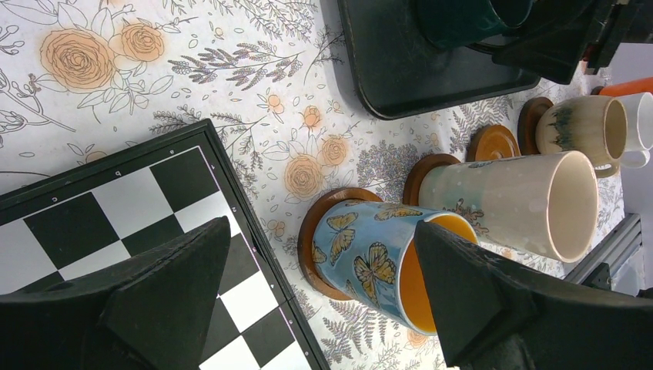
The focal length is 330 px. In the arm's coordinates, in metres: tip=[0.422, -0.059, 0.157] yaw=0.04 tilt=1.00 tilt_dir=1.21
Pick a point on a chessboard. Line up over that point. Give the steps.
Chessboard: pixel (96, 215)
Where the gripper would land: (242, 215)
Error right in the picture ≈ -0.093 m
Error up in the picture ≈ 0.003 m
Picture right, in the arm's axes = (cos(yaw), sin(yaw)) = (cos(0.04), sin(0.04)) = (0.999, 0.040)
Picture up, in the arm's axes = (-sin(yaw), cos(yaw)) = (-0.040, 0.999)
Move = error right × picture right + error up × picture up = -0.093 × (0.999, 0.040) + 0.003 × (-0.040, 0.999) = (-0.093, -0.001) m
Goal = tip + move = (0.422, -0.059) + (-0.093, -0.001) = (0.329, -0.060) m
Length of the move = √((-0.093)² + (-0.001)²) = 0.093 m
Lined up before moving (within 0.02 m)? 0.093 ≥ 0.02, so no
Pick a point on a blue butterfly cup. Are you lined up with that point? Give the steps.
Blue butterfly cup: pixel (366, 261)
Where the gripper would land: (242, 215)
Error right in the picture ≈ 0.064 m
Error up in the picture ≈ -0.030 m
Picture right, in the arm's axes = (cos(yaw), sin(yaw)) = (cos(0.04), sin(0.04)) = (0.999, 0.040)
Picture up, in the arm's axes = (-sin(yaw), cos(yaw)) = (-0.040, 0.999)
Move = error right × picture right + error up × picture up = 0.064 × (0.999, 0.040) + (-0.030) × (-0.040, 0.999) = (0.065, -0.027) m
Goal = tip + move = (0.422, -0.059) + (0.065, -0.027) = (0.487, -0.086) m
Length of the move = √(0.065² + (-0.027)²) = 0.070 m
Lined up (within 0.02 m)? 0.070 ≥ 0.02, so no
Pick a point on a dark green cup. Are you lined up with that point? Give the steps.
Dark green cup: pixel (459, 22)
Where the gripper would land: (242, 215)
Error right in the picture ≈ 0.215 m
Error up in the picture ≈ 0.194 m
Picture right, in the arm's axes = (cos(yaw), sin(yaw)) = (cos(0.04), sin(0.04)) = (0.999, 0.040)
Picture up, in the arm's axes = (-sin(yaw), cos(yaw)) = (-0.040, 0.999)
Move = error right × picture right + error up × picture up = 0.215 × (0.999, 0.040) + 0.194 × (-0.040, 0.999) = (0.207, 0.202) m
Goal = tip + move = (0.422, -0.059) + (0.207, 0.202) = (0.629, 0.143) m
Length of the move = √(0.207² + 0.202²) = 0.289 m
Lined up (within 0.02 m)? 0.289 ≥ 0.02, so no
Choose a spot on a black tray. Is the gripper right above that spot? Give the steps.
Black tray: pixel (413, 80)
Where the gripper would land: (242, 215)
Error right in the picture ≈ 0.198 m
Error up in the picture ≈ 0.143 m
Picture right, in the arm's axes = (cos(yaw), sin(yaw)) = (cos(0.04), sin(0.04)) = (0.999, 0.040)
Picture up, in the arm's axes = (-sin(yaw), cos(yaw)) = (-0.040, 0.999)
Move = error right × picture right + error up × picture up = 0.198 × (0.999, 0.040) + 0.143 × (-0.040, 0.999) = (0.192, 0.151) m
Goal = tip + move = (0.422, -0.059) + (0.192, 0.151) = (0.614, 0.092) m
Length of the move = √(0.192² + 0.151²) = 0.244 m
Lined up (within 0.02 m)? 0.244 ≥ 0.02, so no
